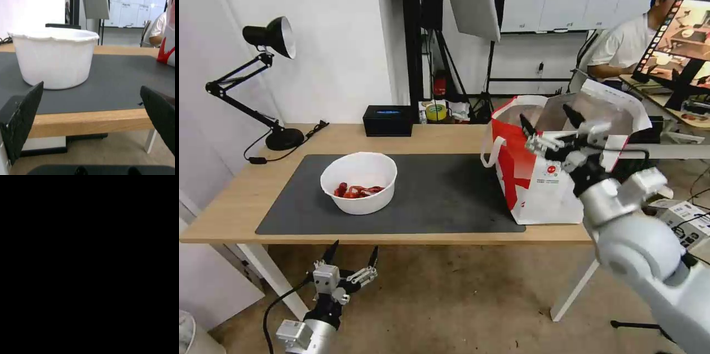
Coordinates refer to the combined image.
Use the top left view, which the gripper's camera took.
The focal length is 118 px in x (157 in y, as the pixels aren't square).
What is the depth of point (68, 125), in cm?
21.2
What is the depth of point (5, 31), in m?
0.737
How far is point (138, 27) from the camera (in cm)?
284.8
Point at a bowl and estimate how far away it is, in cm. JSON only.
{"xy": [54, 58], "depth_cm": 25.9}
